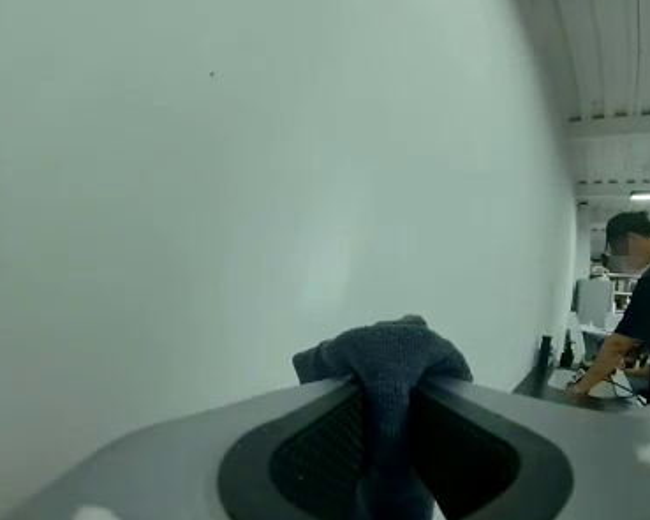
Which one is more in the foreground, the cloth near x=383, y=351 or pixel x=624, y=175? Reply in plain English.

Looks like the cloth near x=383, y=351.

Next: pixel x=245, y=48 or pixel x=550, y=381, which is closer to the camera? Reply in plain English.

Pixel x=245, y=48 is closer to the camera.

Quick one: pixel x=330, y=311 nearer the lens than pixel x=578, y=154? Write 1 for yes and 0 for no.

1

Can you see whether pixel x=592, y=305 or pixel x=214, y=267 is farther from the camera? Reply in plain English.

Probably pixel x=592, y=305.

